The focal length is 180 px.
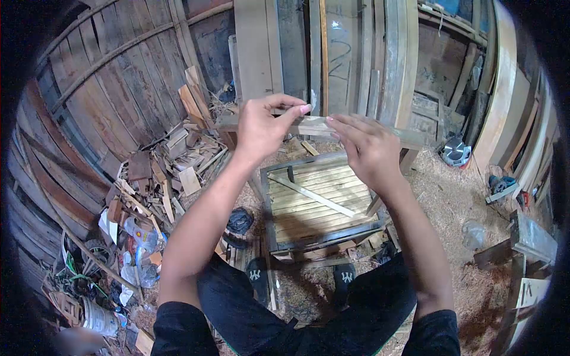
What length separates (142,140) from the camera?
4.100 ft

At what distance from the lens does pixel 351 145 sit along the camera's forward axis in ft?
0.868

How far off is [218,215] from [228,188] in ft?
0.152

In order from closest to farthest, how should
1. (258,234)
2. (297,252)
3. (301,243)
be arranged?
(301,243), (297,252), (258,234)

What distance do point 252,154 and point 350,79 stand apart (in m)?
1.019

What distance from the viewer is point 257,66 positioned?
3.406 ft

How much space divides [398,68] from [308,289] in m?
1.302

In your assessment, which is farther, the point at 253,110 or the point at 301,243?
the point at 301,243

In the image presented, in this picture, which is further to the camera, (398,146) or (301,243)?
(301,243)

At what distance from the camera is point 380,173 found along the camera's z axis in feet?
0.776

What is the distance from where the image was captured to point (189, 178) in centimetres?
120.2

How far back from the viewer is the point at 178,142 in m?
1.223

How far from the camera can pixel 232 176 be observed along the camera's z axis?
0.834ft

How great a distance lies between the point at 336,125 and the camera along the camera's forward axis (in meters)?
0.265

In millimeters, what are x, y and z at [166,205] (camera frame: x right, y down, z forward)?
(-893, 162, 1127)

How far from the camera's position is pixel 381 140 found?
0.223 meters

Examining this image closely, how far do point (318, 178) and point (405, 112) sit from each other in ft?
2.804

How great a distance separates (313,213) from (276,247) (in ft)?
0.554

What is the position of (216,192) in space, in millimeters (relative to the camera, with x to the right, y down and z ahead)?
(-104, 13, 254)

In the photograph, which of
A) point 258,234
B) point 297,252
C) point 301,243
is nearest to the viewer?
point 301,243

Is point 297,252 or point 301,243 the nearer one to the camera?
point 301,243

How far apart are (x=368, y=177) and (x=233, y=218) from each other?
0.877m

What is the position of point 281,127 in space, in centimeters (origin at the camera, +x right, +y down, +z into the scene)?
(-0.9, -8.0, 25.4)
